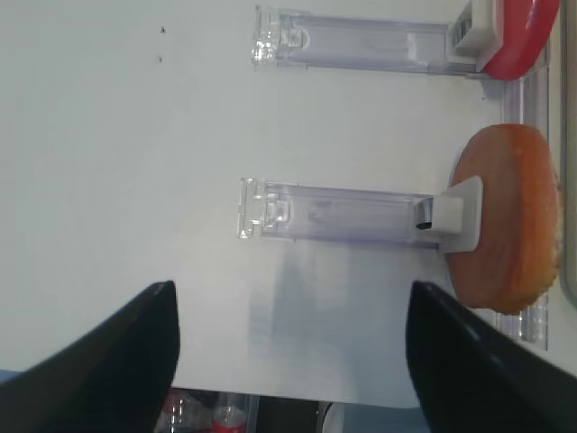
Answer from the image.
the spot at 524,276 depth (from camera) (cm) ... 18.7
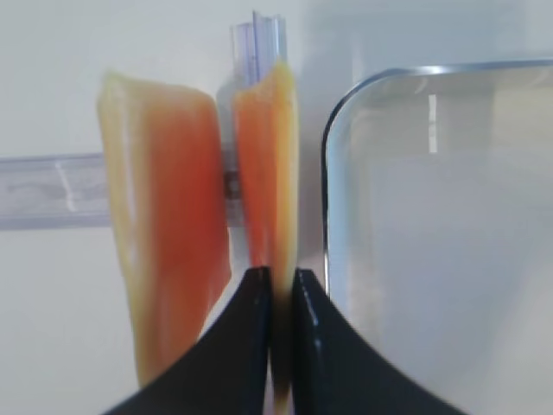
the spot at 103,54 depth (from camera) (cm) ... 18.6
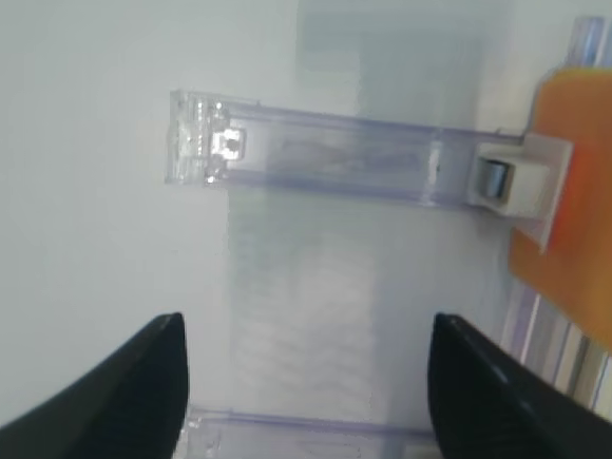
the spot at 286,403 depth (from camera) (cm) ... 26.6
